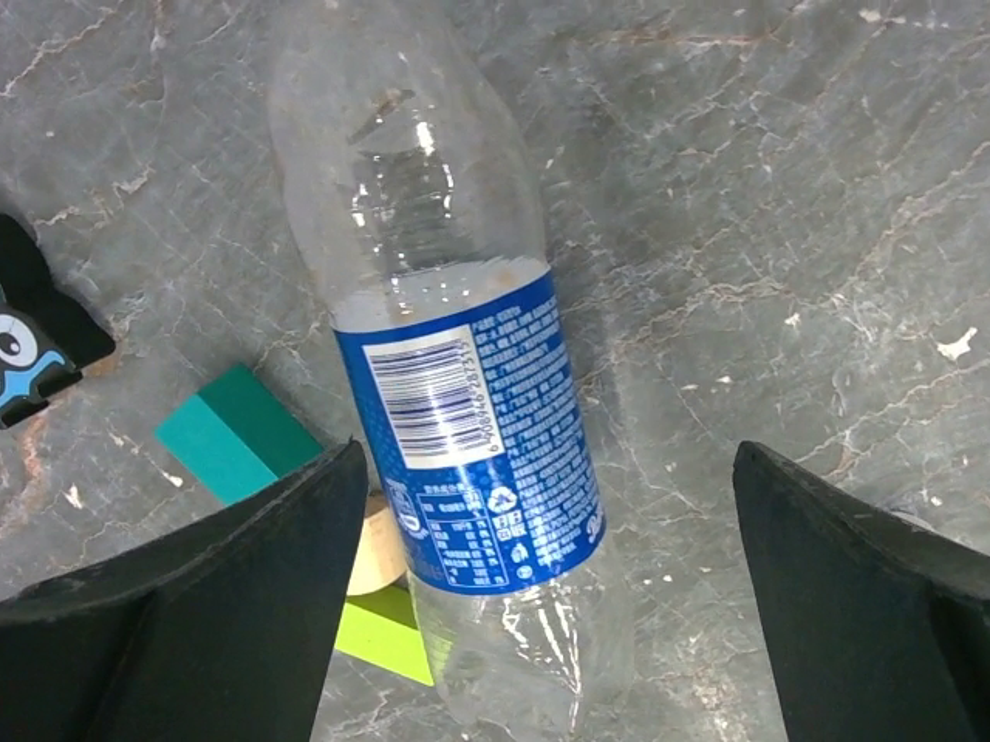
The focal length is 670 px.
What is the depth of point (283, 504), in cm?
10.5
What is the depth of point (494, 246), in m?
0.149
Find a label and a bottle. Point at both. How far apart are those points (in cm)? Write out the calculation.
Label: at (463, 385), depth ~ 15.1 cm
Bottle: at (399, 147), depth ~ 14.1 cm
Offset across the image ~ 5.2 cm
Depth offset = 15.1 - 14.1 = 1.0 cm
Distance = sqrt(offset across the image**2 + depth offset**2) = sqrt(5.2**2 + 1.0**2) = 5.3 cm
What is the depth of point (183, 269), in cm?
21.2
